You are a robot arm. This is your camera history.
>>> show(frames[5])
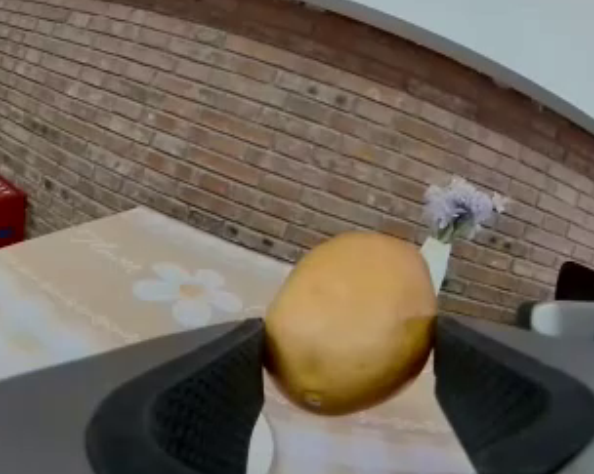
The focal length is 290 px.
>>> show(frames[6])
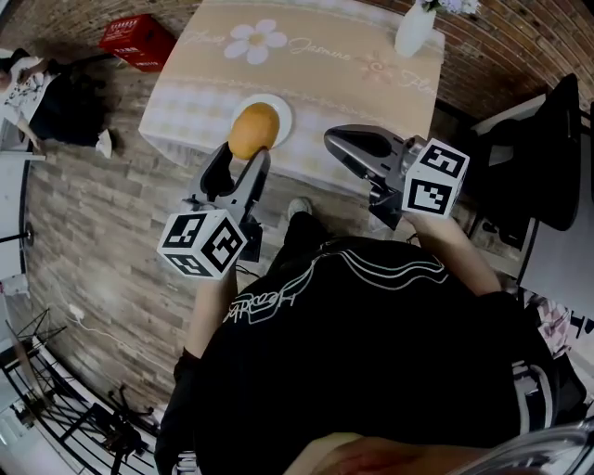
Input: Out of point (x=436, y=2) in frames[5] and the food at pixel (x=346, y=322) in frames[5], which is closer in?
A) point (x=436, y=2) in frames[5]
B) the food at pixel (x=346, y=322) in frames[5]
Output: B
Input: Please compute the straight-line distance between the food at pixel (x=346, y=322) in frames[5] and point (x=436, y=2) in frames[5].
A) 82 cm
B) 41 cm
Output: A
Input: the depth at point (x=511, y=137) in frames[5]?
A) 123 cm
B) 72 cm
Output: B
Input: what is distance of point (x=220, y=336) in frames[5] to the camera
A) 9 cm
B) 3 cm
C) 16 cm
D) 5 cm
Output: A
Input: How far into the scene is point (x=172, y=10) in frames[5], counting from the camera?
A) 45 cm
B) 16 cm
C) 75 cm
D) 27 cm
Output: C
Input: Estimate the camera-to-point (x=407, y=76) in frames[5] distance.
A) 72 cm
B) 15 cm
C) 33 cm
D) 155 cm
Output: A
